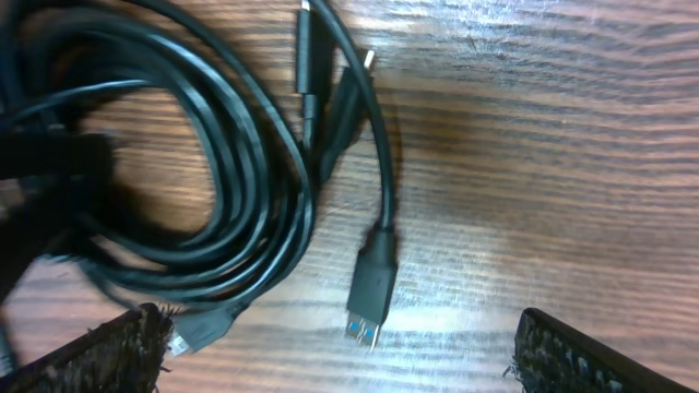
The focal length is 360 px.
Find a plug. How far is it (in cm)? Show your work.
Pixel: (377, 261)
Opposite edges: (351, 282), (392, 291)
Apparent span = sqrt((392 - 351)**2 + (291 - 282)**2) = 42 px
Physical span ~ 1.4 cm
Distance from the camera = focal length * physical span / apparent span = 360 * 1.4 / 42 = 12.0 cm
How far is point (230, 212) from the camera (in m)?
0.12
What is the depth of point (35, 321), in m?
0.18
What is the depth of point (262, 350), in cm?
14.9
